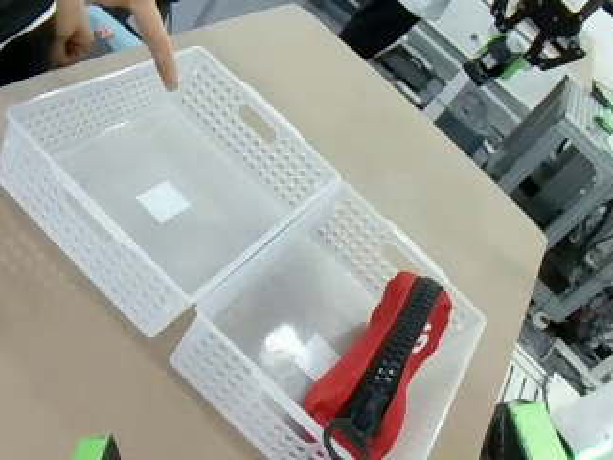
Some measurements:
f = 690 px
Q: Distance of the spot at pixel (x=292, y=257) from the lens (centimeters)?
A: 70.8
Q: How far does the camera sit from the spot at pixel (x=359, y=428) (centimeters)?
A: 49.6
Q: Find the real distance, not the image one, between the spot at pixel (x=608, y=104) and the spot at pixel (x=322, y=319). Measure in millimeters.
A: 2346
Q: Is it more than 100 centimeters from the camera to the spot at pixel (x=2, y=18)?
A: no
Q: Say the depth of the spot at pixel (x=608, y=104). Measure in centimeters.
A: 260.0
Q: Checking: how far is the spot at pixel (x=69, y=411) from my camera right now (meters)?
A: 0.458
